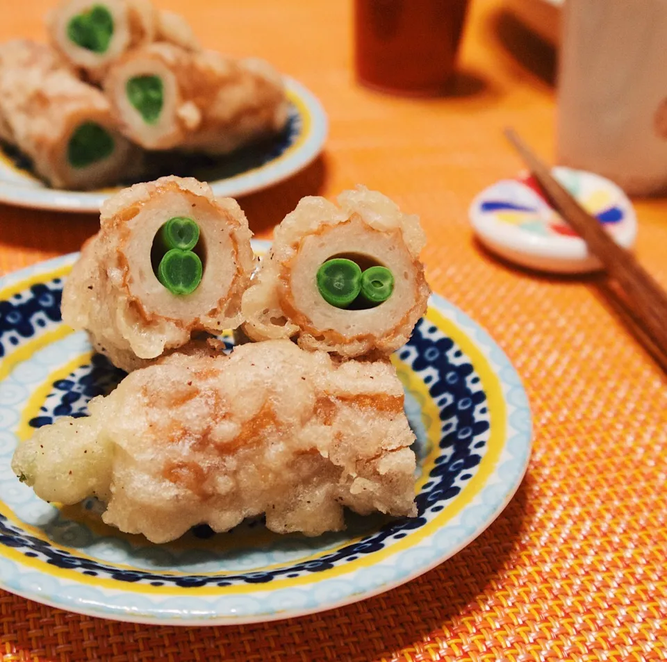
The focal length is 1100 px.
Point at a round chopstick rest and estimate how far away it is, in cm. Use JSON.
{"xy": [543, 226], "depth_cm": 34.8}
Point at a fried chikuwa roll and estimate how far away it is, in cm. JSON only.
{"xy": [234, 443], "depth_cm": 21.3}
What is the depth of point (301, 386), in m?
0.217
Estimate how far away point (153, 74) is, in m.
0.353
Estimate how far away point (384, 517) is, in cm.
22.5
